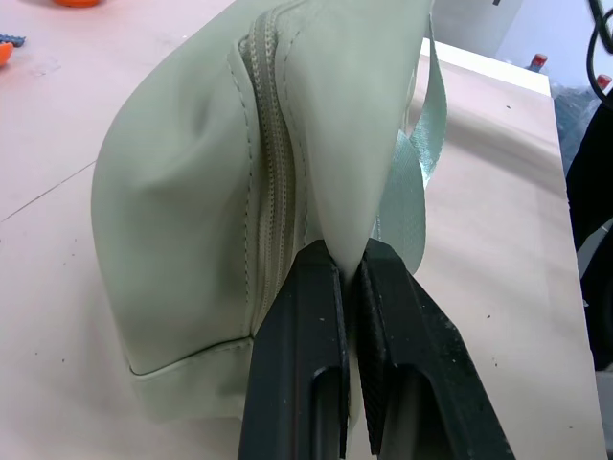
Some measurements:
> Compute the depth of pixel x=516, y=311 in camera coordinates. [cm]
I'd say 25.8 cm.
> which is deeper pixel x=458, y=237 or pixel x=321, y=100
Pixel x=458, y=237 is further away.
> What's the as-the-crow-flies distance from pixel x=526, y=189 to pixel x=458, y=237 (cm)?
Best guess: 12.9 cm.
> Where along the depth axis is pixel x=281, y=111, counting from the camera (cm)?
Roughly 8.5 cm from the viewpoint.
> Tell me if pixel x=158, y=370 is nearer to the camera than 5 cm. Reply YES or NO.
NO
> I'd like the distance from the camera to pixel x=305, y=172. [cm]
Looks like 8.9 cm.
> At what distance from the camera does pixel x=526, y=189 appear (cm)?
It's roughly 37.2 cm from the lens.
